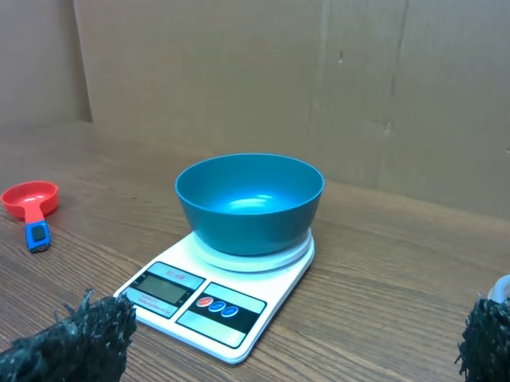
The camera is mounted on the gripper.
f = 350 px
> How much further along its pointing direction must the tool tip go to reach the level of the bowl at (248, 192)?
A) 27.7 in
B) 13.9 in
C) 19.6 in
B)
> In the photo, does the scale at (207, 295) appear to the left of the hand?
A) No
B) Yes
B)
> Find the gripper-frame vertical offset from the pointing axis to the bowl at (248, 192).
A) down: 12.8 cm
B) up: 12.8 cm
A)
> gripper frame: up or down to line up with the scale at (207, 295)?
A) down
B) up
A)
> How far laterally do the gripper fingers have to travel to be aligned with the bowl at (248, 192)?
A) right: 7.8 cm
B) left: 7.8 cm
B)
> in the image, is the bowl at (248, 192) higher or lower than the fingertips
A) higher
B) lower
A)
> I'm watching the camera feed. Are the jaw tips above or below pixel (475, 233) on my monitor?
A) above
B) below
B)
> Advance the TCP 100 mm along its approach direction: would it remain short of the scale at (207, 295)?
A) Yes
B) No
A)
